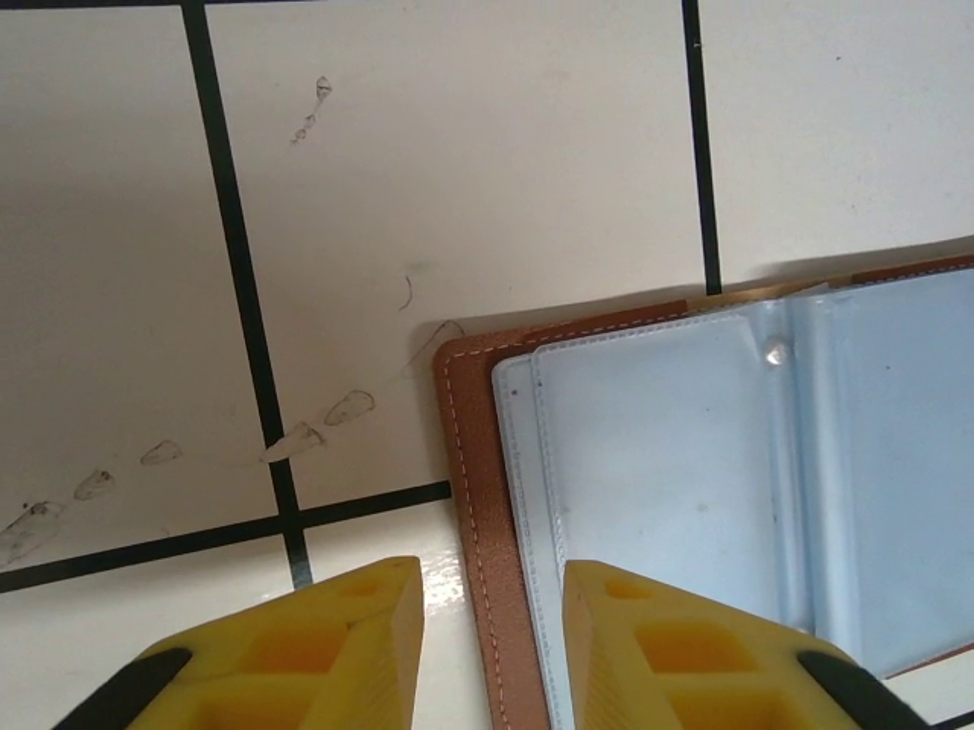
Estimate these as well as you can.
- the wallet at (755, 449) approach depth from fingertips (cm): 4.4
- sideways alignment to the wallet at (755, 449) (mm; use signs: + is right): 59
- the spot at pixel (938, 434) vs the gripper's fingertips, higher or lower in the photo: higher
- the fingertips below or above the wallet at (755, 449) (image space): below
